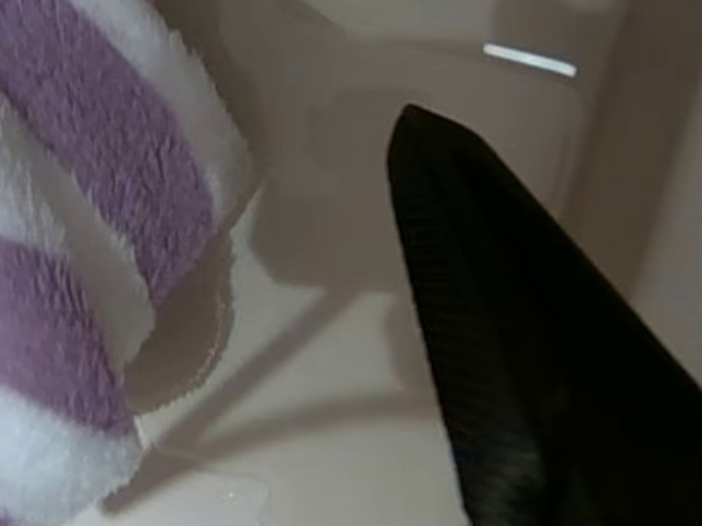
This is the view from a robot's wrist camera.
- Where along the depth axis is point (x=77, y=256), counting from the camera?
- 192 mm
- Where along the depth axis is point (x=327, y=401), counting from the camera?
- 267 mm
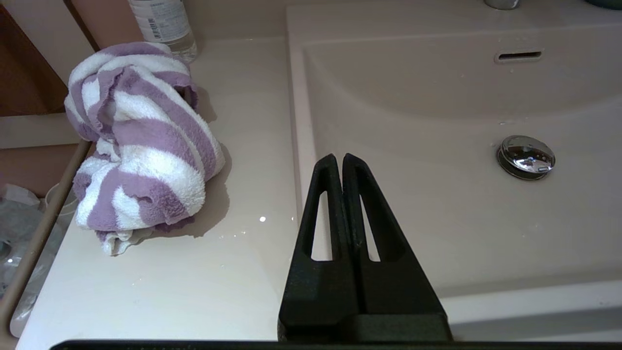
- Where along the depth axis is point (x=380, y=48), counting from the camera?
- 413 mm
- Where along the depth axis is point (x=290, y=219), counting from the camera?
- 298 mm
